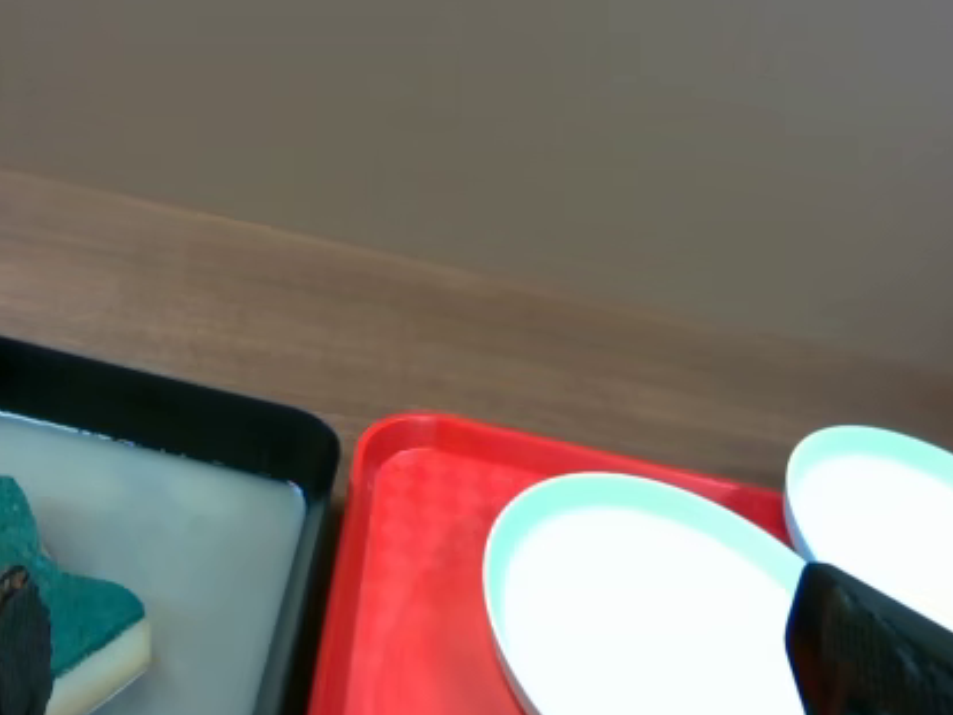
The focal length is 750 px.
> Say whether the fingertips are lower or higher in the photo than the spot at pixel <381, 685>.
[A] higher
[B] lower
[A]
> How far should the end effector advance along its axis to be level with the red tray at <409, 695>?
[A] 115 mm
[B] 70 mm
[A]
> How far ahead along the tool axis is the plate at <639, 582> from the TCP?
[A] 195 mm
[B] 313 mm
[A]
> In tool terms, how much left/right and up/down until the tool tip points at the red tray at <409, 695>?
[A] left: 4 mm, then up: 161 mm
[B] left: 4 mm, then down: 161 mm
[B]
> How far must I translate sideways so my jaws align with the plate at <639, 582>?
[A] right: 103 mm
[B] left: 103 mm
[A]
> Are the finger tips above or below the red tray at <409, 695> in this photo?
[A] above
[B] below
[A]
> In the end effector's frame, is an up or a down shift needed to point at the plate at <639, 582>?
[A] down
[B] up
[A]
